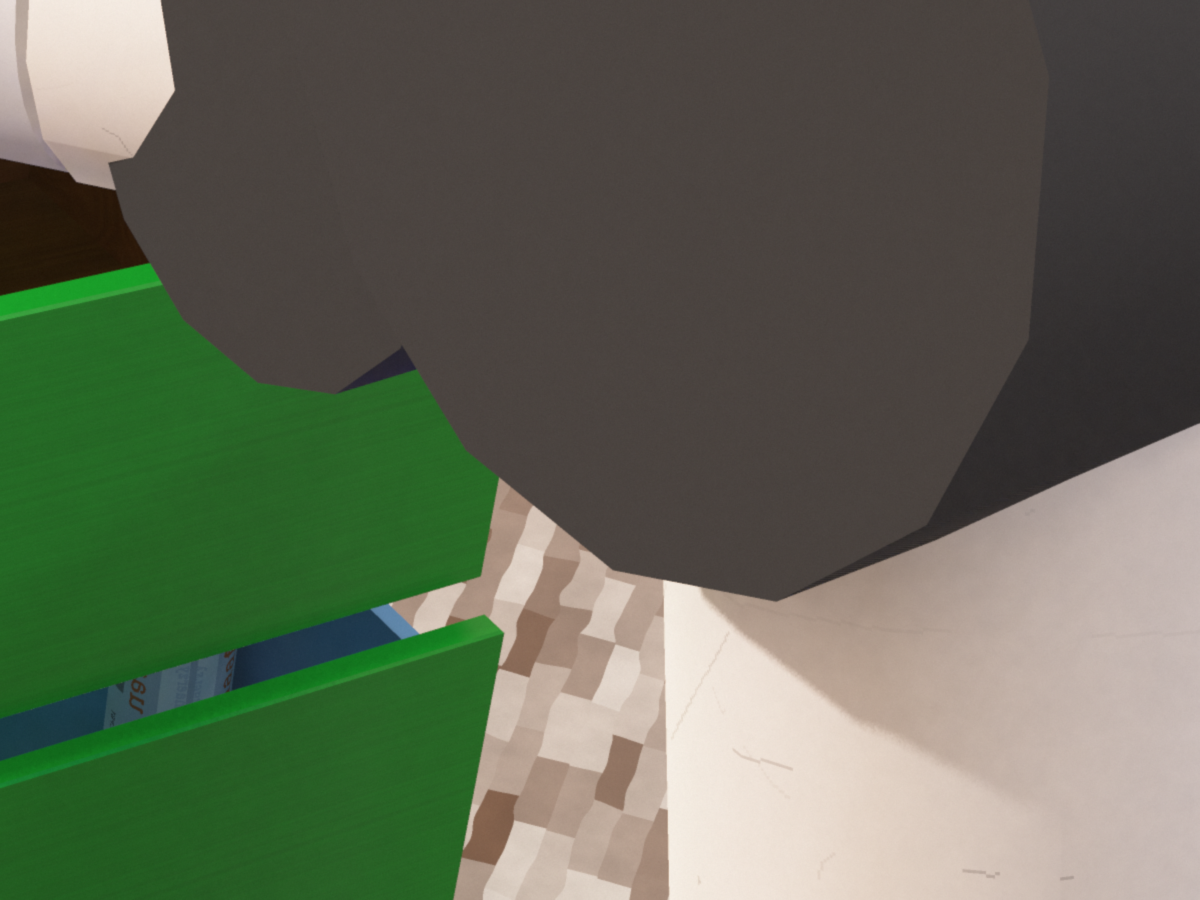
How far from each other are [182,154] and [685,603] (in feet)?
0.893

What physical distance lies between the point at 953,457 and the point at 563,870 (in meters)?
1.688

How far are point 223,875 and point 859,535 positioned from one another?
976mm

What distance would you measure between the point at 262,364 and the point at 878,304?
12.50 inches

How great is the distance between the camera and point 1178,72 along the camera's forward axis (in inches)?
11.23

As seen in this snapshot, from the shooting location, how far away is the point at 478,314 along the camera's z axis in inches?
13.18

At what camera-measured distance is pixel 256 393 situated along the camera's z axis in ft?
3.830

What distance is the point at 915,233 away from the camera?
28.9cm

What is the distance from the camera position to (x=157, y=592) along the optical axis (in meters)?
1.188

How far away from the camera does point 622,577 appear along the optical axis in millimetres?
2206

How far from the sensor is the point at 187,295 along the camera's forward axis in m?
0.614

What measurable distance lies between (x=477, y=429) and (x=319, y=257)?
24.7cm

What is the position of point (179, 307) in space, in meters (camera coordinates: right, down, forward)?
(-0.071, -0.024, 0.617)

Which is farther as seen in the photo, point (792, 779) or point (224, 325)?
point (224, 325)

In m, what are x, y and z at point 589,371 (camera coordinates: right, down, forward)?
(-0.001, -0.007, 0.325)

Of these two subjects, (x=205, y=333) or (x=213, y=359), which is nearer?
(x=205, y=333)

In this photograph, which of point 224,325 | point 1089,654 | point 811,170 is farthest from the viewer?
point 224,325

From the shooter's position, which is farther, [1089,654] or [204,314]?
[204,314]

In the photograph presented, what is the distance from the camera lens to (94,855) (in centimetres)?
121.1

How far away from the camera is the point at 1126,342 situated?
296 millimetres

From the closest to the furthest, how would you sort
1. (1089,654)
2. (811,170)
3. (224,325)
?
(811,170) < (1089,654) < (224,325)

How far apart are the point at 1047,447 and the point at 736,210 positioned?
3.2 centimetres

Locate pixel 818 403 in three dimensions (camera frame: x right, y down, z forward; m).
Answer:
(0.018, -0.004, 0.303)
